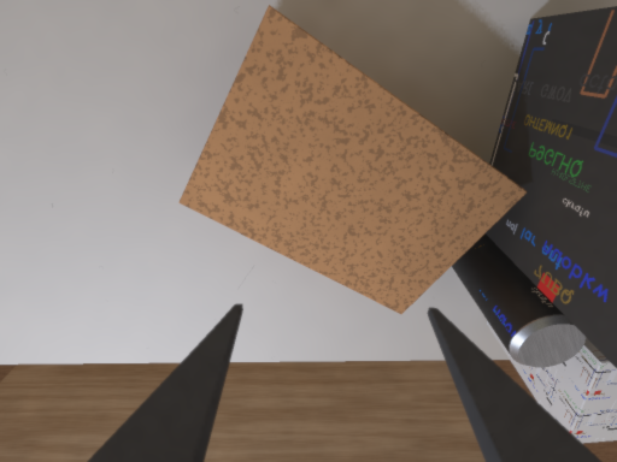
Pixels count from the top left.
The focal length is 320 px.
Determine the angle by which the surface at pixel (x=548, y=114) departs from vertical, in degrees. 0 deg.
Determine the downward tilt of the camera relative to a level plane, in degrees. 61 deg.
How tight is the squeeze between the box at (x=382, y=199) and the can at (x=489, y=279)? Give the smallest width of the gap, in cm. 3.1cm.
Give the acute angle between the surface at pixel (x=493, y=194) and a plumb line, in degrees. 90 deg.
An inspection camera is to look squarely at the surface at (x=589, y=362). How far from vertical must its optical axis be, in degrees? 90 deg.
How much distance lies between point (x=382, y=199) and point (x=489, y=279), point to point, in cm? 12.1cm.
